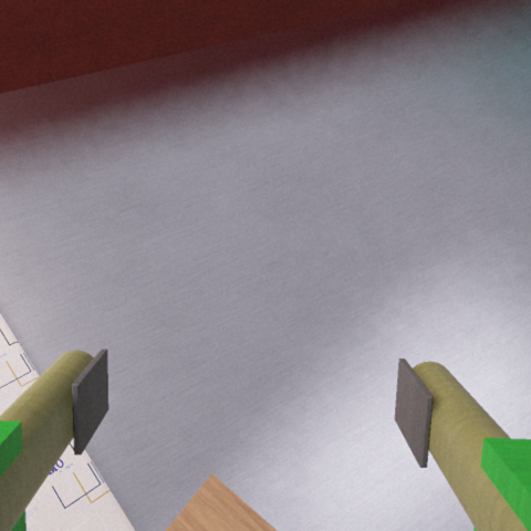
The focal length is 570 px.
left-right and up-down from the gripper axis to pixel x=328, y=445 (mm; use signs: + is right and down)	(46, 112)
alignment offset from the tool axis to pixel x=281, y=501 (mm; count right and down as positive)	(16, 132)
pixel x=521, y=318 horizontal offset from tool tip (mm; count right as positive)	205
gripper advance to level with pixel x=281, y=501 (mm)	152
